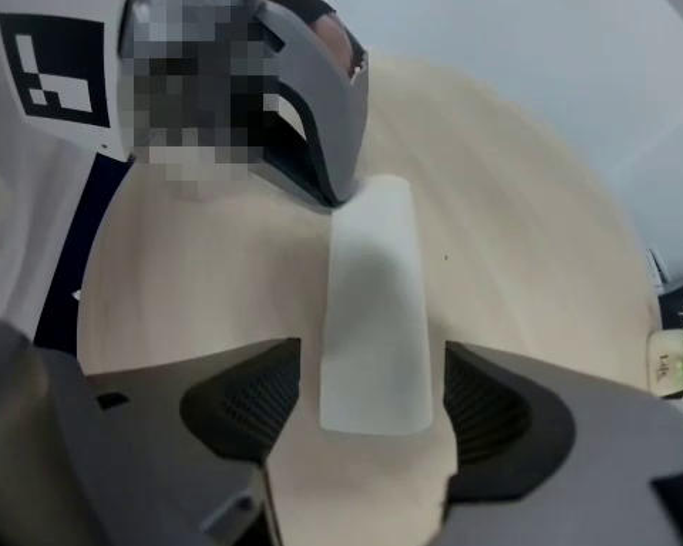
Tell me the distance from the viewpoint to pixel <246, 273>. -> Depth: 14.6 centimetres.
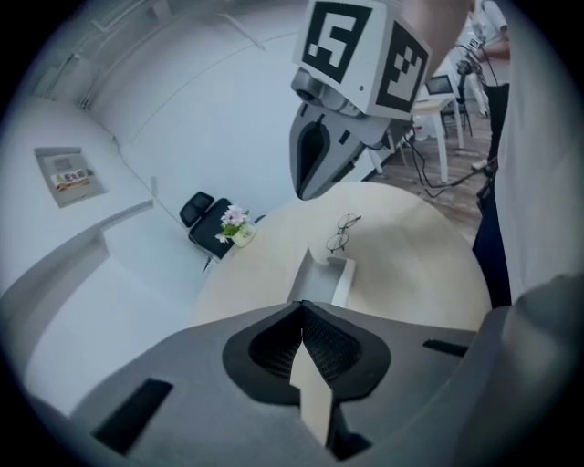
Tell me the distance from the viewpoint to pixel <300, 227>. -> Depth: 47.3 centimetres.
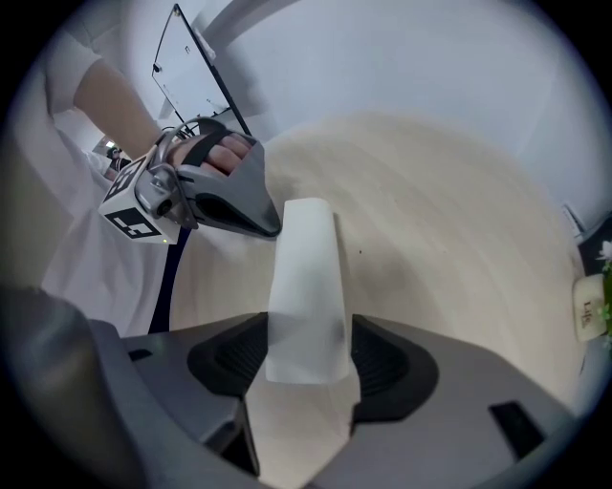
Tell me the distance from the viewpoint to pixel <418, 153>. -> Depth: 21.5 centimetres.
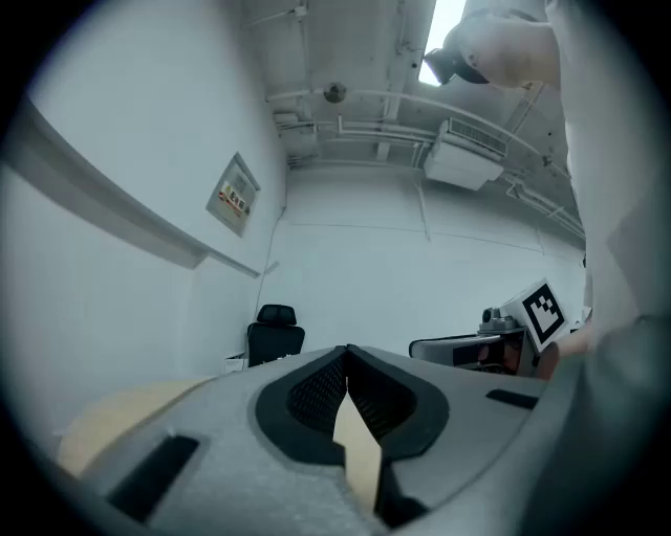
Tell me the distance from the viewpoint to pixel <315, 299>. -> Depth: 149.8 centimetres.
